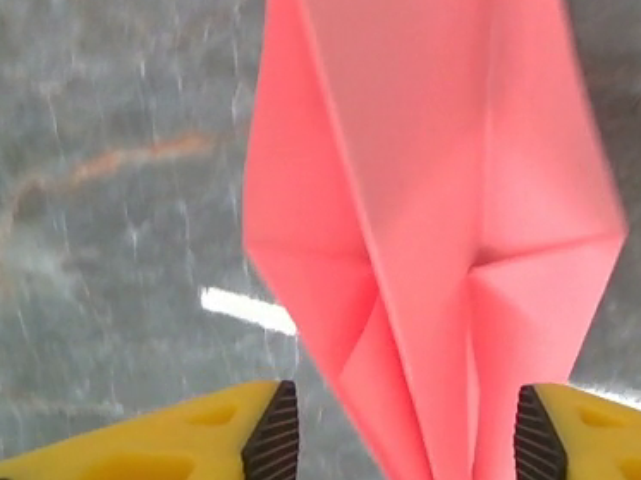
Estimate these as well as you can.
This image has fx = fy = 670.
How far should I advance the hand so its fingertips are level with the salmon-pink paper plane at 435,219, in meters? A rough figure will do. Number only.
0.08
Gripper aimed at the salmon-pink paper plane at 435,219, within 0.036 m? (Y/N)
Y
